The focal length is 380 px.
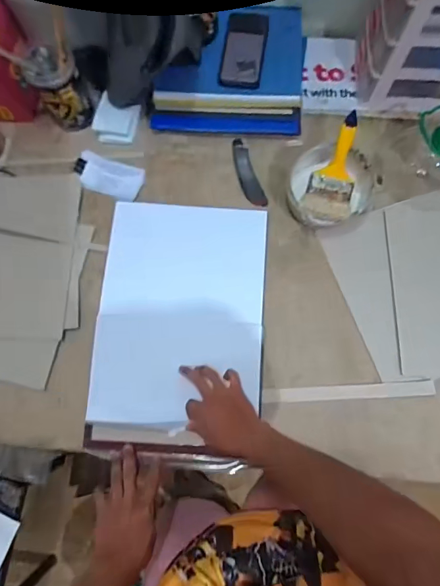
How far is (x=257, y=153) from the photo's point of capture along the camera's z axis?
728 mm

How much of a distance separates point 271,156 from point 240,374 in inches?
16.26

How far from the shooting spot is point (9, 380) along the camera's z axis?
0.62m

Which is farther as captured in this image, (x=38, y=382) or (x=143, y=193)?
(x=143, y=193)

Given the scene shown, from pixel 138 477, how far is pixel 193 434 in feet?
0.33

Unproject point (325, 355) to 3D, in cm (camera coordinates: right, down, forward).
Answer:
(17.8, 10.6, 63.8)

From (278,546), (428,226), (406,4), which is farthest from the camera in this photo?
(428,226)

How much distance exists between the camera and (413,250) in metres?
0.67

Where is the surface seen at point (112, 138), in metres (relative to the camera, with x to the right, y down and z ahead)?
(-0.209, -0.301, 0.739)

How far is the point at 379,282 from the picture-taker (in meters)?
0.69

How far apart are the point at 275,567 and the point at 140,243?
505 mm

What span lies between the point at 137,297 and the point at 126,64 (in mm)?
396

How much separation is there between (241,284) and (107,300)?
230mm

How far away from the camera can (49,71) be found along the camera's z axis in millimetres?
665

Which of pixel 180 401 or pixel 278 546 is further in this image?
pixel 180 401

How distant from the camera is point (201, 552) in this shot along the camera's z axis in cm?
46.1

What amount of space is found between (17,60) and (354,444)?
2.762 feet

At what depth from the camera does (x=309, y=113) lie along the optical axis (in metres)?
0.74

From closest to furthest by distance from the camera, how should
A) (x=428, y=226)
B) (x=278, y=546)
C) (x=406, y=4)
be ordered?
1. (x=278, y=546)
2. (x=406, y=4)
3. (x=428, y=226)

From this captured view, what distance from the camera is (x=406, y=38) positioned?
2.027 feet

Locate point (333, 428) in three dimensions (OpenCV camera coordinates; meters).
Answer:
(0.189, 0.225, 0.631)

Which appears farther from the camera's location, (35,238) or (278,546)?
(35,238)

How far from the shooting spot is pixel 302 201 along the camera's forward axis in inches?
25.14
